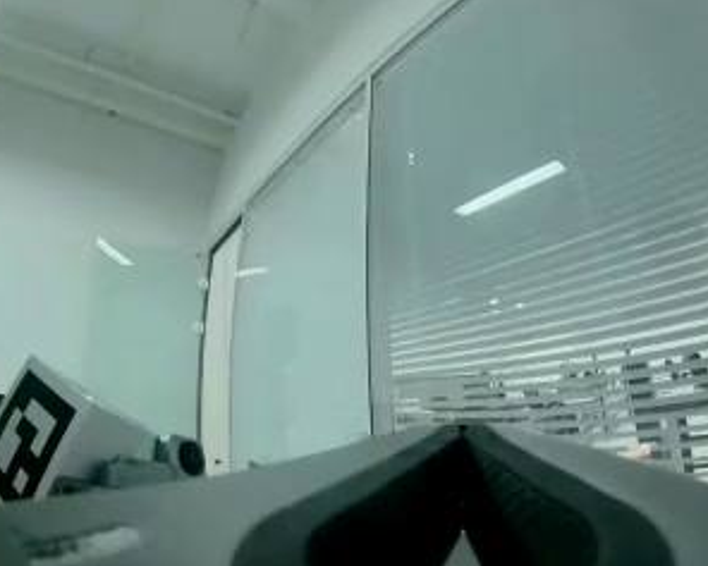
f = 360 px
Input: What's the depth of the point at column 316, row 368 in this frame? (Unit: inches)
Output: 45.2 inches
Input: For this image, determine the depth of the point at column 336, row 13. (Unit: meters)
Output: 1.623 meters
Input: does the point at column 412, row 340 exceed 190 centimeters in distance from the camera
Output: no
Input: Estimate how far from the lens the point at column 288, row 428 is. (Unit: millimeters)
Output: 1271 millimeters
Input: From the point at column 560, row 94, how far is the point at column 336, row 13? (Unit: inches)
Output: 62.0 inches
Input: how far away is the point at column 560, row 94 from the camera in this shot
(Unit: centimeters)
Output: 55.3 centimeters
